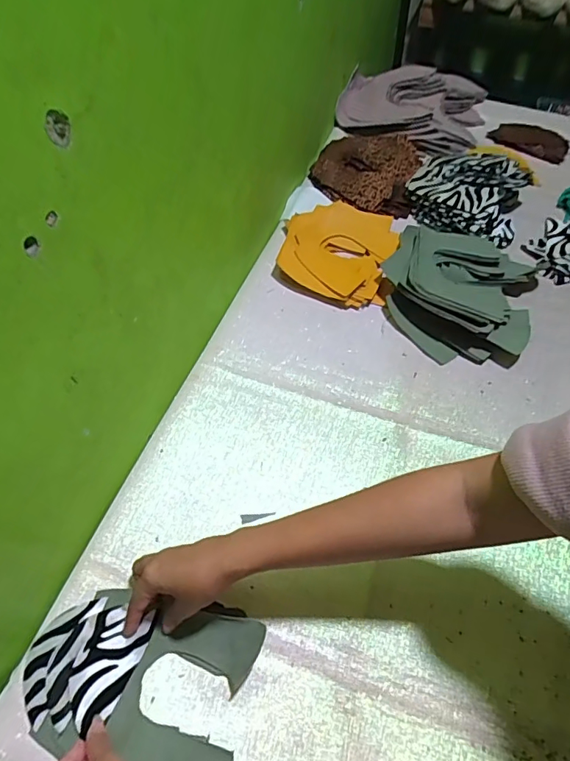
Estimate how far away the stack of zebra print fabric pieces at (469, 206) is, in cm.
77.5
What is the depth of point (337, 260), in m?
0.71
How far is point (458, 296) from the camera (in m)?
0.65
